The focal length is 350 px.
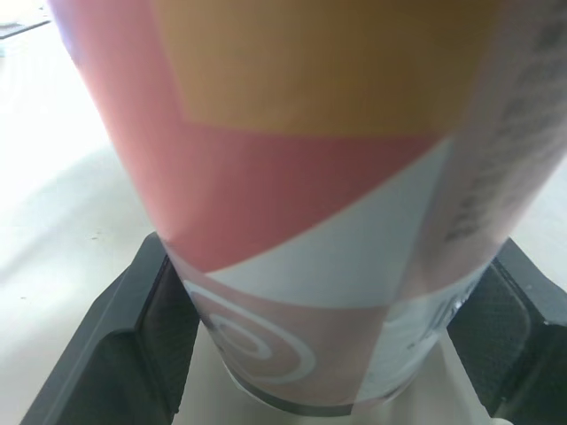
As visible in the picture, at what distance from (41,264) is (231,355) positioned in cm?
8.5

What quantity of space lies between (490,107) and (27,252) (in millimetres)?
139

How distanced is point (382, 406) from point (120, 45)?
0.083 meters

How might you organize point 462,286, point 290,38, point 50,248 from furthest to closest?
point 50,248
point 462,286
point 290,38

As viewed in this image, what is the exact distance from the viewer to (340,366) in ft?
0.197

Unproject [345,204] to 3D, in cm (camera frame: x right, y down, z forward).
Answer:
(0.8, -0.1, 4.6)

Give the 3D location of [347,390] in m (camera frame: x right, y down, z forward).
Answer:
(0.012, 0.034, 0.066)

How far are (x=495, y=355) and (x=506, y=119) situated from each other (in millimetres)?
45

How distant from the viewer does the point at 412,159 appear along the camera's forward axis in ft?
0.138

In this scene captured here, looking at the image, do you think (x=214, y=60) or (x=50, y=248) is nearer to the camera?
(x=214, y=60)

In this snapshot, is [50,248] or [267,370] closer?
[267,370]

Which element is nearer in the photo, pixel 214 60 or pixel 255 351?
pixel 214 60

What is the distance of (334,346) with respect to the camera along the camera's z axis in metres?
0.057

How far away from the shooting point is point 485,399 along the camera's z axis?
6.5 cm

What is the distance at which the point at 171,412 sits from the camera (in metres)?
0.067

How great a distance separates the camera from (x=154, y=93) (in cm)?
4.3

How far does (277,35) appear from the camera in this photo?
1.35 inches

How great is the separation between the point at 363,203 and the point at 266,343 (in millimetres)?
30

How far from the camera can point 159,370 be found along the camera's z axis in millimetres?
62

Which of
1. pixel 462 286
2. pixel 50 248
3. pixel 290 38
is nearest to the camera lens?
pixel 290 38

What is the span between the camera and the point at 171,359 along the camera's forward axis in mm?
66

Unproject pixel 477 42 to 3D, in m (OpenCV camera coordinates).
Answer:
(0.020, -0.017, 0.035)

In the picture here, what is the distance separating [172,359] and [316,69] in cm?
5.8
